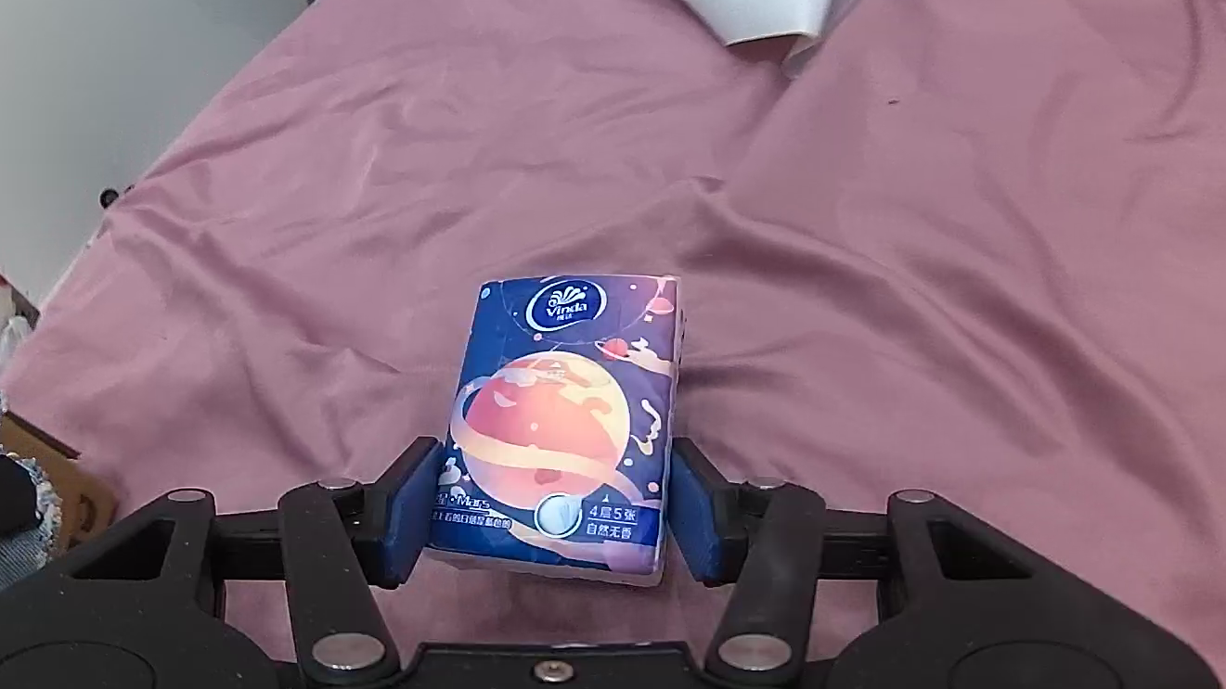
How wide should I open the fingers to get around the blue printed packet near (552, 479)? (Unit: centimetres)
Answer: 4.2
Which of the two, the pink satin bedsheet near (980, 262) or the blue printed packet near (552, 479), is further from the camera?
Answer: pink satin bedsheet
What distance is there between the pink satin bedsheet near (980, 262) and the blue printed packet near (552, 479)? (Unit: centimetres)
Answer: 14.5
